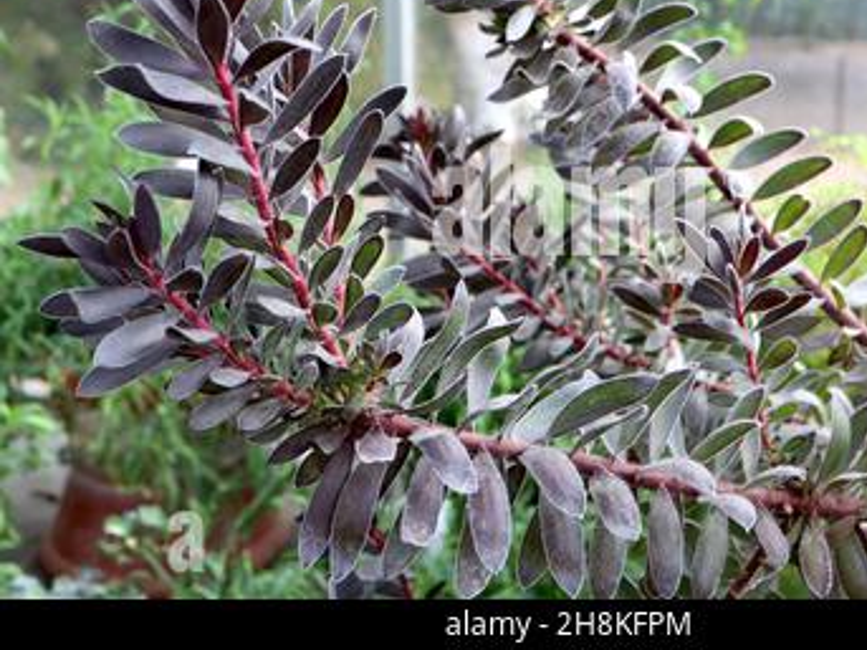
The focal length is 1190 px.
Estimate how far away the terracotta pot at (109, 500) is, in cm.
110.6
